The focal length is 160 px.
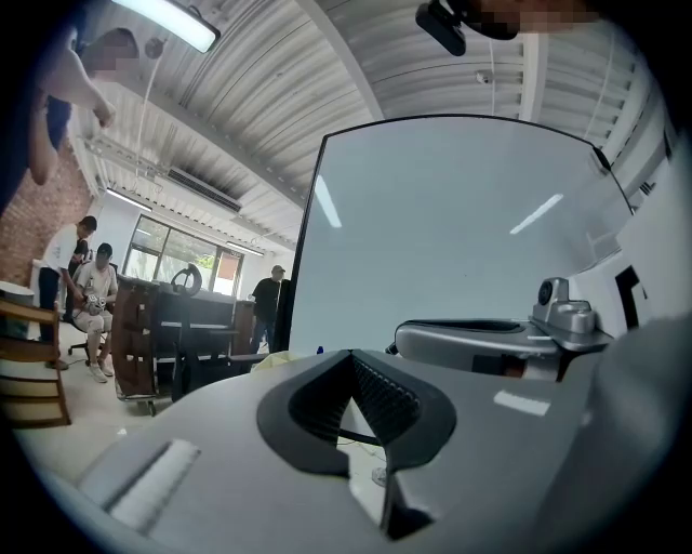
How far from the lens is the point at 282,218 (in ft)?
10.93

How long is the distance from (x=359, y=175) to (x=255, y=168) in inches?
89.53

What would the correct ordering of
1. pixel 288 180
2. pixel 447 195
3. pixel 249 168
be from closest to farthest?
1. pixel 447 195
2. pixel 249 168
3. pixel 288 180

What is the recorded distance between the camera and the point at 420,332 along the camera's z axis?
10.3 cm

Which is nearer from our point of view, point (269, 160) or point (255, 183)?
point (269, 160)

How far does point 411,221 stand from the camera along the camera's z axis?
329 millimetres

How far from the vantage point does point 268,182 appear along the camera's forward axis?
2.07 metres

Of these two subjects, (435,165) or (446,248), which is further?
(435,165)

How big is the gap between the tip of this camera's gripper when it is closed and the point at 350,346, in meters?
0.22

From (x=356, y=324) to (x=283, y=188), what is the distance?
2.70 m

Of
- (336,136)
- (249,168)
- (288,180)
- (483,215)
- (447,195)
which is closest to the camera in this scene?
(483,215)

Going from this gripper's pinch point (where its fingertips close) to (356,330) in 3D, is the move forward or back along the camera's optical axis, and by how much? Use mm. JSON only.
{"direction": "forward", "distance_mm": 203}

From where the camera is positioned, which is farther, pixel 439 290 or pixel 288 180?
pixel 288 180

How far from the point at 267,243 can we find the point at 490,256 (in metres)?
4.61

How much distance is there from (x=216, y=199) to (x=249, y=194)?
1.934 feet

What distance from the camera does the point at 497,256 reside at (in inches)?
9.84

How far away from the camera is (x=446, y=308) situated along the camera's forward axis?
0.27m

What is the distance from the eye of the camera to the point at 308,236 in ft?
1.36

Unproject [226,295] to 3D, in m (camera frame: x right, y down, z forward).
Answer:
(-1.199, 0.208, 1.389)

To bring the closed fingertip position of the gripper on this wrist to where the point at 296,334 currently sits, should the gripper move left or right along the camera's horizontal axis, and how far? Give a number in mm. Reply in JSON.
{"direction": "left", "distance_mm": 125}

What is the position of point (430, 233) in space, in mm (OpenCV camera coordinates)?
(170, -86, 309)

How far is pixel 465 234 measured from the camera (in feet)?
0.93

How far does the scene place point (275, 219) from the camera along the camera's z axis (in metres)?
3.39

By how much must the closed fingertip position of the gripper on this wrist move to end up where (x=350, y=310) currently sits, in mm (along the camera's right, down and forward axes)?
(-2, 18, 217)

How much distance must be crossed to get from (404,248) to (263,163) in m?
2.57

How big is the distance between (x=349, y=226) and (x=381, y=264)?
12.3 centimetres

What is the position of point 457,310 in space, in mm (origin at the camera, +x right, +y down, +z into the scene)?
(198, 63, 258)
